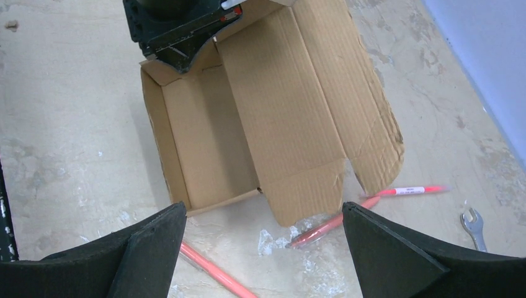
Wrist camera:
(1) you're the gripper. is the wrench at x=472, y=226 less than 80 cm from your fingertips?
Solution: yes
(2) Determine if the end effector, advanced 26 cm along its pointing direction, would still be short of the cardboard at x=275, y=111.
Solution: no
